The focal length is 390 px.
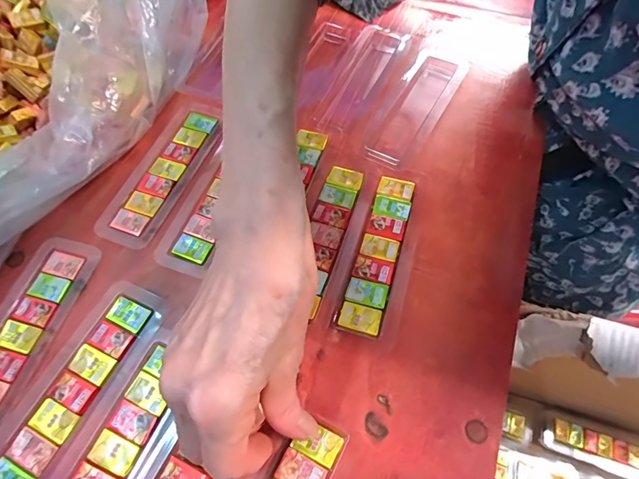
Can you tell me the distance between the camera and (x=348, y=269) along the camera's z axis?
26.1 cm

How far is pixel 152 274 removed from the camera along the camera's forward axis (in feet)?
0.89

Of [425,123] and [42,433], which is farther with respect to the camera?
[425,123]

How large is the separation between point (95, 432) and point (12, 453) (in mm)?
44

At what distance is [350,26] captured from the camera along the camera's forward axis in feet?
1.29

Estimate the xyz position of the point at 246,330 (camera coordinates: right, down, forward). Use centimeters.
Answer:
(-3.1, 3.9, 16.8)

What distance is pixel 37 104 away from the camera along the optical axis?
12.64 inches

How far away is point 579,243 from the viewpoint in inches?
12.24

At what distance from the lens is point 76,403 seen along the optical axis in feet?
0.75

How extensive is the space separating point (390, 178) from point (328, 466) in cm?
19.2

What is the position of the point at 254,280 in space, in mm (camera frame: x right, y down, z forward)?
(-29, 18, 175)

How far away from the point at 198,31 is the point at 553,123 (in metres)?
0.34

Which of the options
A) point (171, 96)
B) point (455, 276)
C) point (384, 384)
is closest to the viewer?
point (384, 384)

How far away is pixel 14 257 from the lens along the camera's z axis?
11.07 inches

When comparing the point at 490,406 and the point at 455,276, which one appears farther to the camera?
the point at 455,276

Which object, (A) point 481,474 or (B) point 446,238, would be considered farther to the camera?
(B) point 446,238

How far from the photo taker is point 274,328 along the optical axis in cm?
17.2

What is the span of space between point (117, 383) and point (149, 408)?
2.6 centimetres

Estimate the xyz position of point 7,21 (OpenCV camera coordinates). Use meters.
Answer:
(-0.263, -0.185, 0.333)

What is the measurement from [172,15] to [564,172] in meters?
0.37

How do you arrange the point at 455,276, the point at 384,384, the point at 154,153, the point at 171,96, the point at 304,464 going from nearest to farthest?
the point at 304,464 < the point at 384,384 < the point at 455,276 < the point at 154,153 < the point at 171,96

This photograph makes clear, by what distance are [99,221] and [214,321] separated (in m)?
0.17

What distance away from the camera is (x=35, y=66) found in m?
0.33
